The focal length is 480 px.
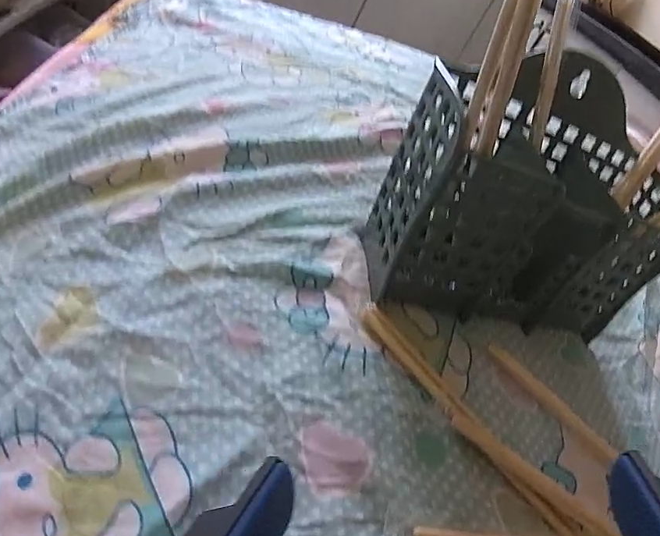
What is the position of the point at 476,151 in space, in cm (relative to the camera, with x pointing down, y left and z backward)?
(-5.2, -6.2, -20.1)

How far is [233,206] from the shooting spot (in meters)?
0.29

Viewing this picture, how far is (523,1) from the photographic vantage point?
0.15 meters

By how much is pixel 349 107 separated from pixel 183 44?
0.19m

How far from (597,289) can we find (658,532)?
0.772ft

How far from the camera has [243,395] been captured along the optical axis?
0.20 meters

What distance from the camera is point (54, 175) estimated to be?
260mm

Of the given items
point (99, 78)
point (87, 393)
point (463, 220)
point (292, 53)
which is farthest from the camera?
point (292, 53)

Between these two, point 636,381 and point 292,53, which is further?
point 292,53

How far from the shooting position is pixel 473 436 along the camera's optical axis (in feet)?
0.69

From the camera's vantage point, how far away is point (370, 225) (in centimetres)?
29.9

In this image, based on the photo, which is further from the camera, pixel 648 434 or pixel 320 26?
pixel 320 26

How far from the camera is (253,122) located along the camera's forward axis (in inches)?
14.35

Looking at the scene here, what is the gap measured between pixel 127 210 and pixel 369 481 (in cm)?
19.6

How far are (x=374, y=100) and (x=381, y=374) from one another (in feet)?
1.06

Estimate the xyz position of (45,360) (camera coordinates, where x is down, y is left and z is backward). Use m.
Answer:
(0.033, 0.129, -0.184)

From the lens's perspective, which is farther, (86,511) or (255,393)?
(255,393)

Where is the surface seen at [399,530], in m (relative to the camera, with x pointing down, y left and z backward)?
(0.107, -0.025, -0.174)

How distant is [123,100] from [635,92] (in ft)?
2.96

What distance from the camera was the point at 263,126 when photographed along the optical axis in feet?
1.20

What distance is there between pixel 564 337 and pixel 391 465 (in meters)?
0.17

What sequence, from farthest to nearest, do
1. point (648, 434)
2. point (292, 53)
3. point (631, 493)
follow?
point (292, 53) → point (648, 434) → point (631, 493)

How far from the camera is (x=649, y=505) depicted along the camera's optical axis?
0.07 meters
